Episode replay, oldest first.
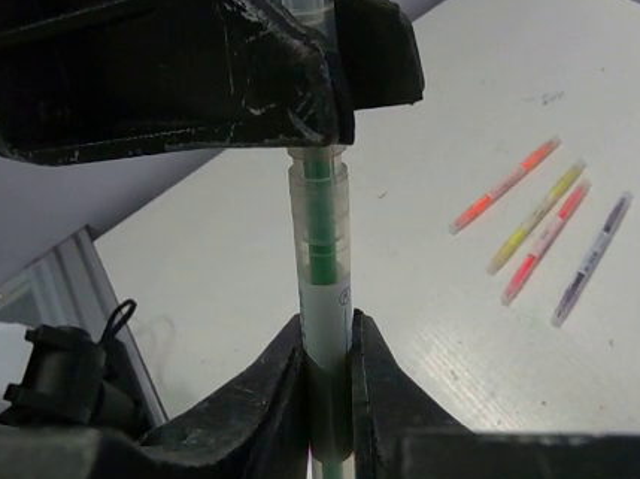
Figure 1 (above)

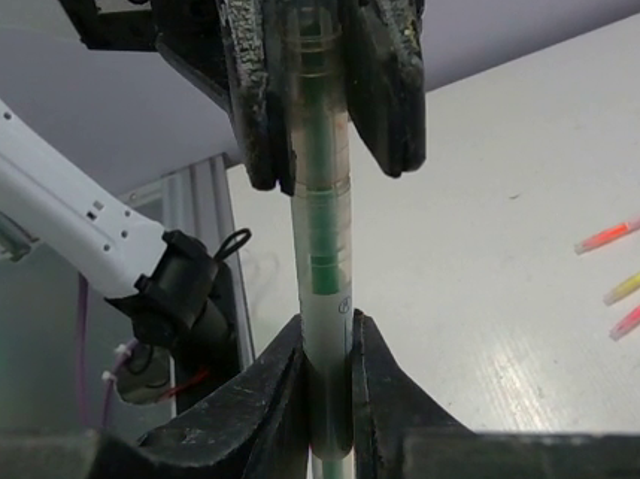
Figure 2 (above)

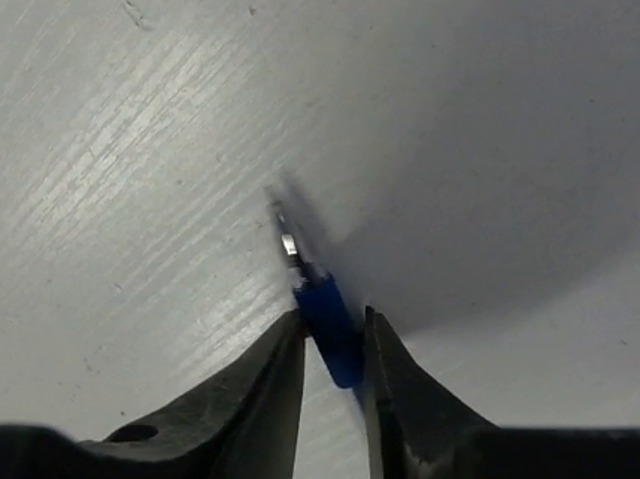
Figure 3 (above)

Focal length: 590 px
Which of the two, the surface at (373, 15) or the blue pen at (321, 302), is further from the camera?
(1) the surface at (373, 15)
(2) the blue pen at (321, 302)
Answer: 2
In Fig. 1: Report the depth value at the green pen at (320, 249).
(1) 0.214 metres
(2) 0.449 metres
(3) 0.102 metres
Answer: 3
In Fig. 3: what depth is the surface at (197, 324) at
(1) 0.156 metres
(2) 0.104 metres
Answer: 1
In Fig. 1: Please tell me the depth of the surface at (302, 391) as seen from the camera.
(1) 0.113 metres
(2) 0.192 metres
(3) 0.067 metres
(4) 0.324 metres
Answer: 1
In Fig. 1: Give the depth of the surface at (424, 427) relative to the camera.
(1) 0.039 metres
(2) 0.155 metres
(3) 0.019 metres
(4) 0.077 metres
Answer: 4
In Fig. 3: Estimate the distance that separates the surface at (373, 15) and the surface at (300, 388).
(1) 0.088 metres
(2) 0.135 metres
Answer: 1
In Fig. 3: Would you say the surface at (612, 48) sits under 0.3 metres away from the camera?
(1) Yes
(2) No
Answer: 1
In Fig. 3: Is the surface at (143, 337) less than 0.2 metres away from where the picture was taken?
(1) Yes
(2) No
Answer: 1
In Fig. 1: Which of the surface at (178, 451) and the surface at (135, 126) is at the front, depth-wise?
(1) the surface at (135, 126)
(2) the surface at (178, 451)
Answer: 2
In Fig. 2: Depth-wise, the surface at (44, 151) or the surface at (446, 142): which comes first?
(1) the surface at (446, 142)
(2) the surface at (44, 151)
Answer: 2
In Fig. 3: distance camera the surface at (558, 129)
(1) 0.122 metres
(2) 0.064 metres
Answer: 1
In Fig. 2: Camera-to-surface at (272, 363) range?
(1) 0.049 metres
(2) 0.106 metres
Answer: 2
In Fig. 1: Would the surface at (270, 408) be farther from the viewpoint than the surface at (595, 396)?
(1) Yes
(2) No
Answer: 2
